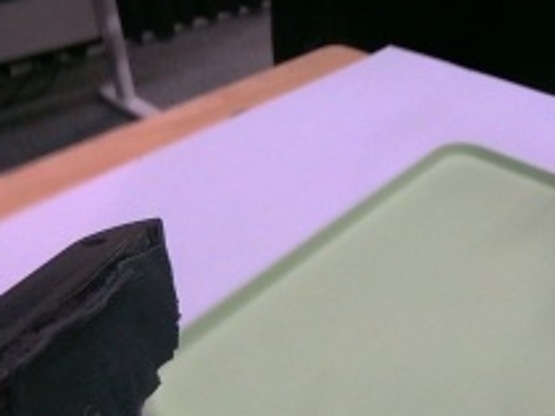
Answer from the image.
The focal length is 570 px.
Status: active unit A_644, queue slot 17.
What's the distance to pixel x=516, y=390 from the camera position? 31.6 cm.
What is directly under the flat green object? A pale white or purple sheet
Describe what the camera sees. A pale green, tray-like object with a rounded corner lies on a white or pale purple sheet, which covers most of a wooden-edged table. A dark, rough-edged gripper finger comes in from the lower left. The background is dark, with a carpeted floor and a metal leg visible at the upper left.
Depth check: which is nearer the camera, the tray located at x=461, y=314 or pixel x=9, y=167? The tray located at x=461, y=314.
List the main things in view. Gripper finger, green tray-like object, pale sheet, wooden table edge, metal leg, floor
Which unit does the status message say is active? A_644
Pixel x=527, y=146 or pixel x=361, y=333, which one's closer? Pixel x=361, y=333.
